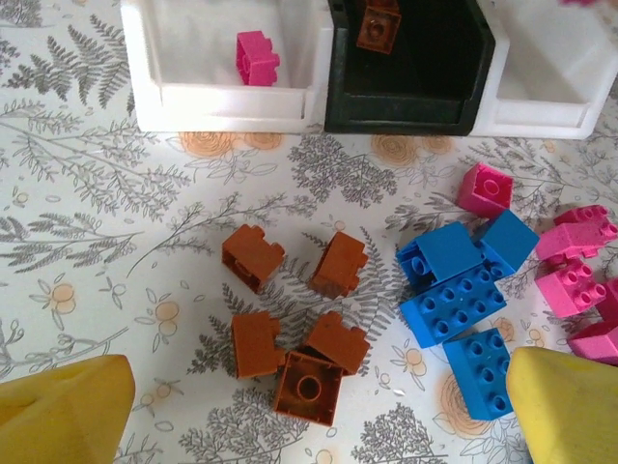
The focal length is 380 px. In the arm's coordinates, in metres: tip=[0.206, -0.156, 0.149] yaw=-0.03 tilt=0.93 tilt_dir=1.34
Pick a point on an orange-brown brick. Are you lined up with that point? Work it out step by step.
Orange-brown brick: at (333, 279)
Spot straight below the gripper: (259, 395)
Gap right in the picture ≈ 0.036 m
Gap up in the picture ≈ 0.060 m
Picture right, in the arm's axes = (cos(yaw), sin(yaw)) = (cos(-0.03), sin(-0.03)) = (1.000, -0.030)
Picture up, in the arm's axes = (-sin(yaw), cos(yaw)) = (0.030, 1.000)
Move = gap right × picture right + gap up × picture up = 0.036 × (1.000, -0.030) + 0.060 × (0.030, 1.000) = (0.038, 0.059) m
New position = tip + move = (0.206, -0.156) + (0.038, 0.059) = (0.244, -0.097) m
Length of the move = √(0.038² + 0.059²) = 0.070 m
Lined up (within 0.02 m)? 0.070 ≥ 0.02, so no
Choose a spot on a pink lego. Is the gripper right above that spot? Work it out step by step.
Pink lego: at (256, 60)
Spot straight below the gripper: (259, 395)
Gap right in the picture ≈ -0.017 m
Gap up in the picture ≈ 0.221 m
Picture right, in the arm's axes = (cos(yaw), sin(yaw)) = (cos(-0.03), sin(-0.03)) = (1.000, -0.030)
Picture up, in the arm's axes = (-sin(yaw), cos(yaw)) = (0.030, 1.000)
Move = gap right × picture right + gap up × picture up = -0.017 × (1.000, -0.030) + 0.221 × (0.030, 1.000) = (-0.010, 0.222) m
New position = tip + move = (0.206, -0.156) + (-0.010, 0.222) = (0.196, 0.066) m
Length of the move = √((-0.010)² + 0.222²) = 0.222 m
Lined up (within 0.02 m)? 0.222 ≥ 0.02, so no
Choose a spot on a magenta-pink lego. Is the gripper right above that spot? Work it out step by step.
Magenta-pink lego: at (570, 289)
Spot straight below the gripper: (259, 395)
Gap right in the picture ≈ 0.216 m
Gap up in the picture ≈ 0.068 m
Picture right, in the arm's axes = (cos(yaw), sin(yaw)) = (cos(-0.03), sin(-0.03)) = (1.000, -0.030)
Picture up, in the arm's axes = (-sin(yaw), cos(yaw)) = (0.030, 1.000)
Move = gap right × picture right + gap up × picture up = 0.216 × (1.000, -0.030) + 0.068 × (0.030, 1.000) = (0.218, 0.062) m
New position = tip + move = (0.206, -0.156) + (0.218, 0.062) = (0.424, -0.094) m
Length of the move = √(0.218² + 0.062²) = 0.227 m
Lined up (within 0.02 m)? 0.227 ≥ 0.02, so no
